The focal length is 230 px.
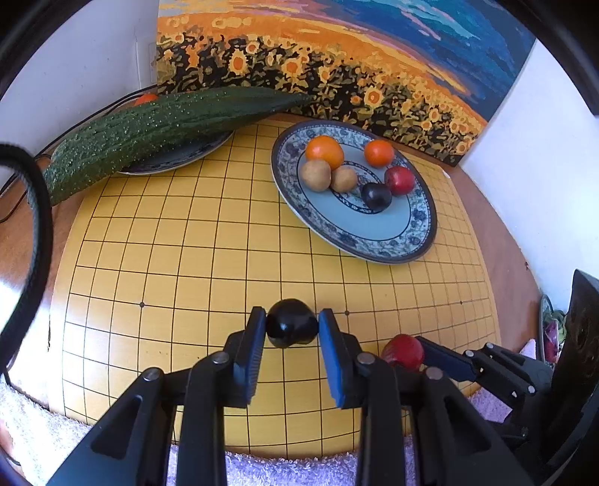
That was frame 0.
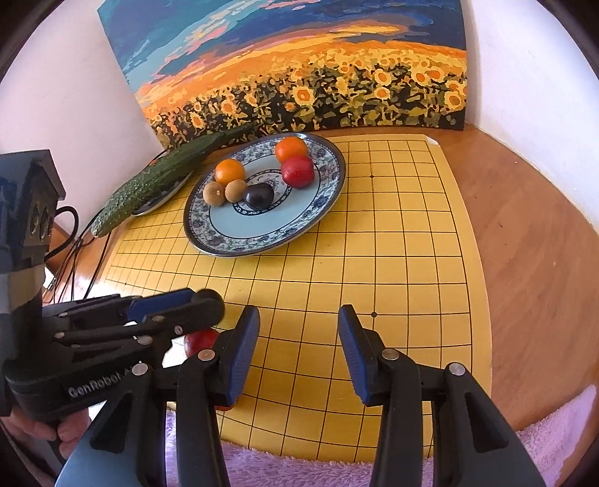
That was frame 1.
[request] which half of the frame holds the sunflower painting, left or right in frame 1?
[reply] left
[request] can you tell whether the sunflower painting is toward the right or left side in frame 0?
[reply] right
